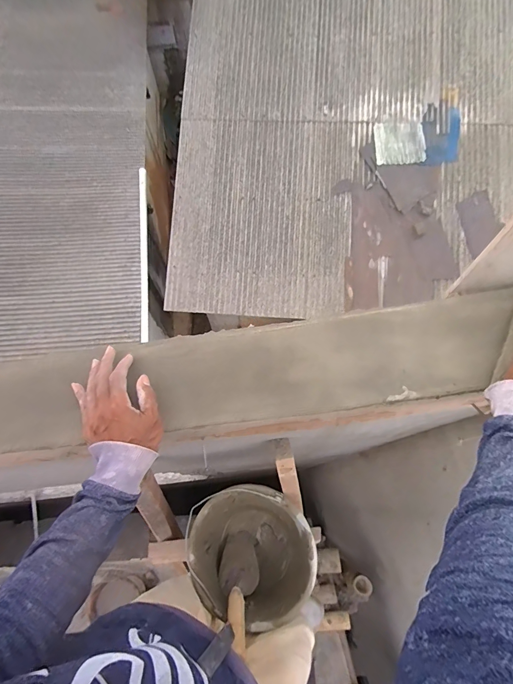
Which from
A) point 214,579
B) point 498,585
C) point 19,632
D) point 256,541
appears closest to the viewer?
point 498,585

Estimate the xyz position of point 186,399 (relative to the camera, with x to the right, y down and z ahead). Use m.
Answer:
(-0.095, 0.079, 0.467)

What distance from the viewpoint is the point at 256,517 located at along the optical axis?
2.896 ft

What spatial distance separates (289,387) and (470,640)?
287mm

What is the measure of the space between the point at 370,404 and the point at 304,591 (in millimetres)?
488

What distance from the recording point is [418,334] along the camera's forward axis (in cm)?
49.5

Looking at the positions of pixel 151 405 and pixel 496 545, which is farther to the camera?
pixel 151 405

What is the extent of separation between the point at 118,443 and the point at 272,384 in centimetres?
20.9

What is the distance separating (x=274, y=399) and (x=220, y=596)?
54.8 centimetres

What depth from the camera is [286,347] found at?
0.50 m

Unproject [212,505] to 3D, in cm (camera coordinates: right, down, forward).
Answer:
(-10.0, 37.1, 78.4)

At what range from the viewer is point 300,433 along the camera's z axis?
0.77 meters

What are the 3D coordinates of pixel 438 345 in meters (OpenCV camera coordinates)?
(0.247, 0.005, 0.487)

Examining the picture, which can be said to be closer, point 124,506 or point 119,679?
point 119,679

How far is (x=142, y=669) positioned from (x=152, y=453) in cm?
20.5

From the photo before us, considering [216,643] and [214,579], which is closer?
[216,643]

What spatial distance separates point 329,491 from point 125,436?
2232 millimetres

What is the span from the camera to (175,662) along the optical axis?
37.0 cm

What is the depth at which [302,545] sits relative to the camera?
0.76 m

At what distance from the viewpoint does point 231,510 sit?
2.780 ft

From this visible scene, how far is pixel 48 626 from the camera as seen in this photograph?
321 millimetres

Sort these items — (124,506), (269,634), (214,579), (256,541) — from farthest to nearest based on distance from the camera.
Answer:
(256,541) > (214,579) > (269,634) > (124,506)

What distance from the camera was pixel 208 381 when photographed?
476 millimetres
